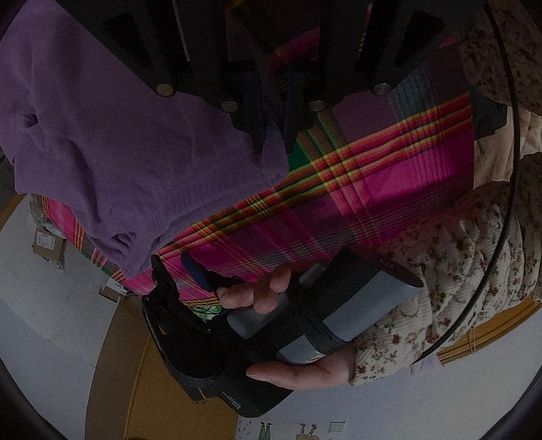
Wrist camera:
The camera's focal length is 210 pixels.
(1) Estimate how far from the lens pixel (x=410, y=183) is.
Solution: 0.14 meters
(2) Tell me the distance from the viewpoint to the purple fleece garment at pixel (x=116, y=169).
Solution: 0.15 meters
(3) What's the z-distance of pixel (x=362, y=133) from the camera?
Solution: 0.12 meters
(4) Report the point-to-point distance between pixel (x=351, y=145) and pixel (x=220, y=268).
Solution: 0.21 meters
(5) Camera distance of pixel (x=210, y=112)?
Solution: 0.12 meters
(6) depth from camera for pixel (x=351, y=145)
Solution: 0.13 meters
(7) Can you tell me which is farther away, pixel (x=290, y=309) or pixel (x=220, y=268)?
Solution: Pixel (x=220, y=268)
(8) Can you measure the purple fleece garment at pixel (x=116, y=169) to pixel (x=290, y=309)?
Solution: 0.18 meters
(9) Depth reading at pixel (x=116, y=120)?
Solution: 0.12 meters
